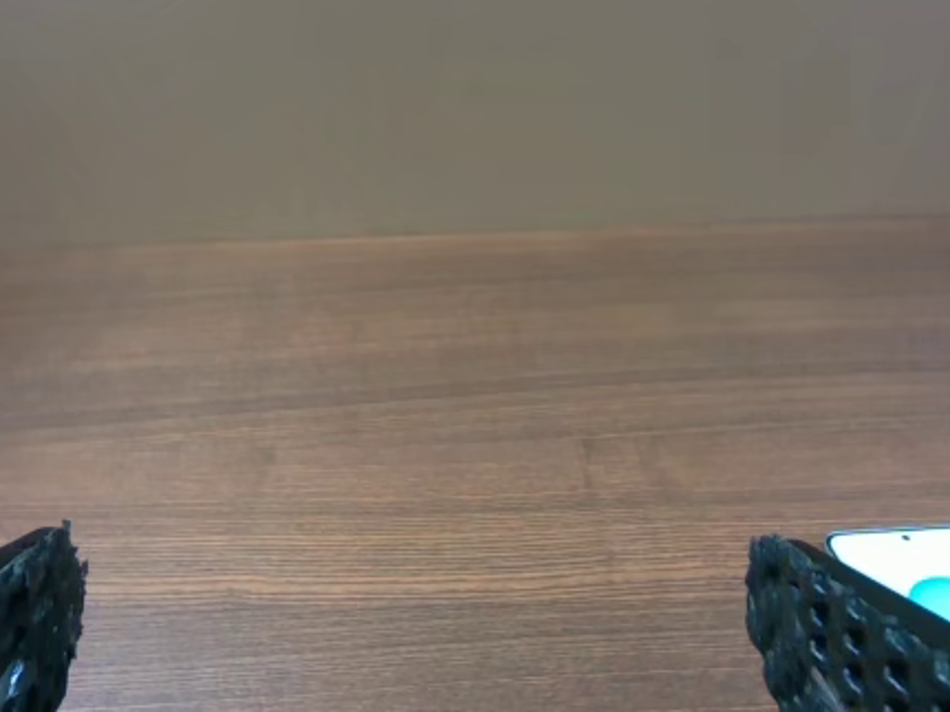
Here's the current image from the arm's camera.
Measured sideways from the fingers, the position of the phone seen at 944,565 is two hundred twelve millimetres to the right.
Relative to the camera, the phone seen at 944,565 sits at a depth of two hundred ninety millimetres.
